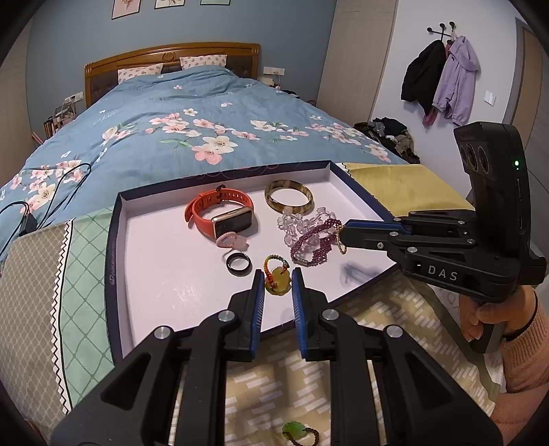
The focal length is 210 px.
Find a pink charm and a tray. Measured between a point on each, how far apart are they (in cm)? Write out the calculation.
Pink charm: pixel (231, 240), depth ≈ 19.7 cm
Tray: pixel (166, 274), depth ≈ 16.6 cm
Offset across the image ≈ 6.3 cm
Depth offset = 19.7 - 16.6 = 3.1 cm
Distance = sqrt(offset across the image^2 + depth offset^2) = sqrt(6.3^2 + 3.1^2) = 7.0 cm
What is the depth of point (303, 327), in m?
0.076
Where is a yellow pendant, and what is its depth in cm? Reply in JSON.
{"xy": [281, 276], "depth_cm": 12.8}
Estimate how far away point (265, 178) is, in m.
0.275
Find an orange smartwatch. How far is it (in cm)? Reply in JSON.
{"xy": [237, 220], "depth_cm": 20.4}
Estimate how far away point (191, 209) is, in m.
0.205
